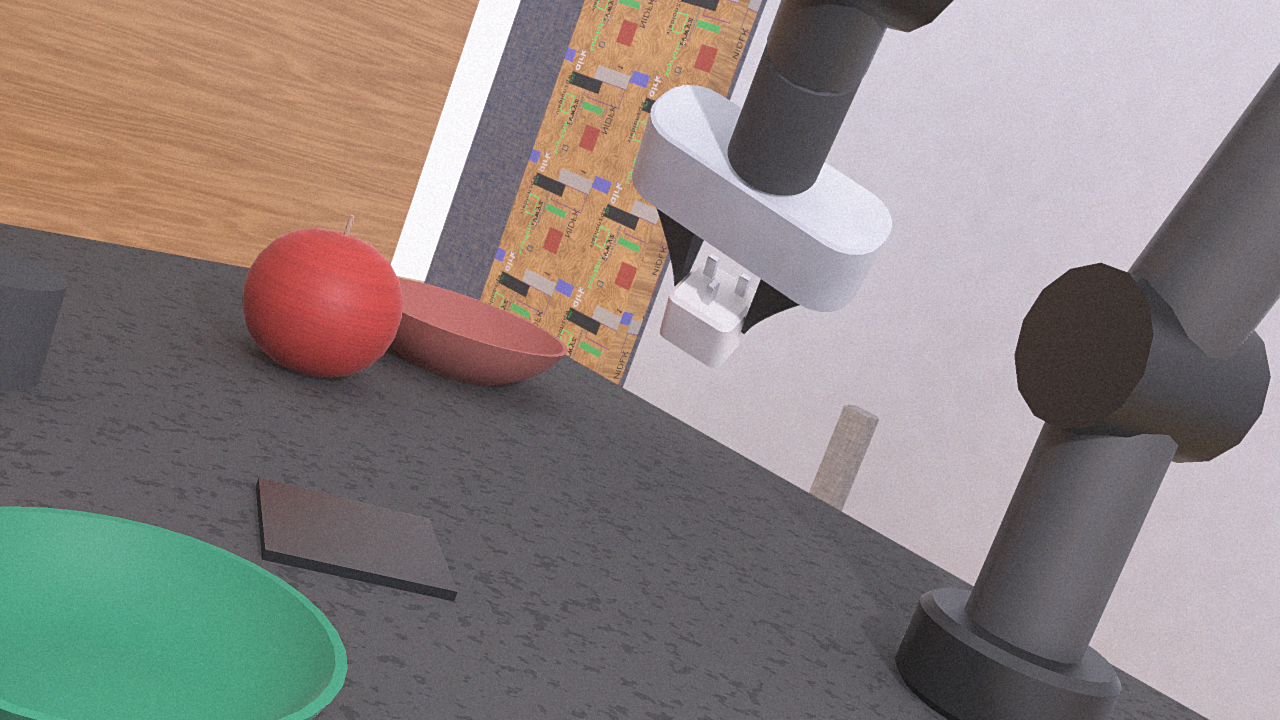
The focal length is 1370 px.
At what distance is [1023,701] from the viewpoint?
51.5cm

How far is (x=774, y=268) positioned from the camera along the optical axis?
71.4 centimetres

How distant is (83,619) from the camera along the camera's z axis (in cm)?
35.2

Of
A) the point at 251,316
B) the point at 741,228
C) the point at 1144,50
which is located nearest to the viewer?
the point at 251,316

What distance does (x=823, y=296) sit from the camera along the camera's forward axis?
0.710 meters

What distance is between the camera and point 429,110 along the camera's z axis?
1.089 metres

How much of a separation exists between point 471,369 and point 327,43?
1.216ft

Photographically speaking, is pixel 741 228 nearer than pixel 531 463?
No

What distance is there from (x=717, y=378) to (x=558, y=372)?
3743 millimetres

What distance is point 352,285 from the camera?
643 millimetres

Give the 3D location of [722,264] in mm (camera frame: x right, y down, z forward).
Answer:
(285, -330, 4725)

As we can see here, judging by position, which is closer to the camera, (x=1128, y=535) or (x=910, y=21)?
(x=1128, y=535)

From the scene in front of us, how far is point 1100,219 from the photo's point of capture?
3.516 metres

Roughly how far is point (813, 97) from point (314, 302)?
25.1 cm

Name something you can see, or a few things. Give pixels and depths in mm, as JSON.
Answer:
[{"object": "tile", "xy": [351, 540], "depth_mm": 476}, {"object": "plug", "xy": [708, 313], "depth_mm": 780}]

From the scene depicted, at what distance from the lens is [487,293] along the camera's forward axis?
237.6cm

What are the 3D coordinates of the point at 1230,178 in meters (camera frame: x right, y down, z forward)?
(0.211, -0.065, 0.489)

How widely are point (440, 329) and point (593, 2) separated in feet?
5.432
